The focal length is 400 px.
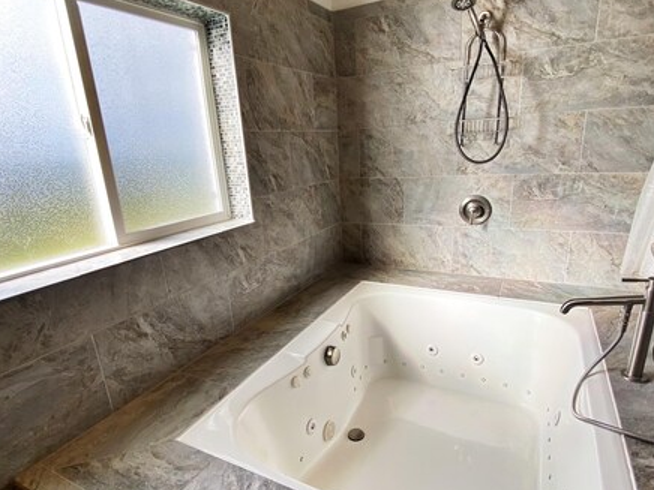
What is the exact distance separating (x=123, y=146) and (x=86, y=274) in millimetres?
497

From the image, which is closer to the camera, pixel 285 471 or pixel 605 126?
pixel 285 471

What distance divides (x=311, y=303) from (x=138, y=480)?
117 cm

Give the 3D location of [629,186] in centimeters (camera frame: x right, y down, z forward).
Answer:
(141, -27, 191)

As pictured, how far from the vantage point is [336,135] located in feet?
8.05

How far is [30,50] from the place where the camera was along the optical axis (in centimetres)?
118

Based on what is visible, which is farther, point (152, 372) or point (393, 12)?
point (393, 12)

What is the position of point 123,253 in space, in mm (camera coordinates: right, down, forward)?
(-698, 35, 1359)

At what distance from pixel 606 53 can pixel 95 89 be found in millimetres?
2085

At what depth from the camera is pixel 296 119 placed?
2.07 m

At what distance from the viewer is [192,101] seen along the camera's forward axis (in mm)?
1694

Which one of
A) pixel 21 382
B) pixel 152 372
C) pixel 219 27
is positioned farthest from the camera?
pixel 219 27

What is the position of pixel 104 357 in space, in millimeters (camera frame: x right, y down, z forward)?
(-709, 361, 1238)

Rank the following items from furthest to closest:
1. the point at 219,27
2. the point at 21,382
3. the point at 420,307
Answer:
the point at 420,307 > the point at 219,27 > the point at 21,382

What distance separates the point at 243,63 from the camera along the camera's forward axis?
5.71 feet

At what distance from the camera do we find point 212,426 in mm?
1185

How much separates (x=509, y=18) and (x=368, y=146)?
0.90m

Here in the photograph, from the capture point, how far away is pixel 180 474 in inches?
40.0

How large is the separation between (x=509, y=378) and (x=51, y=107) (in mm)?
2116

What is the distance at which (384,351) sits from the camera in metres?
2.16

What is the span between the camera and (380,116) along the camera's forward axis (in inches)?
91.9

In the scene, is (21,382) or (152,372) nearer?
(21,382)

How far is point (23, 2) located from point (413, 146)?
1.76 meters
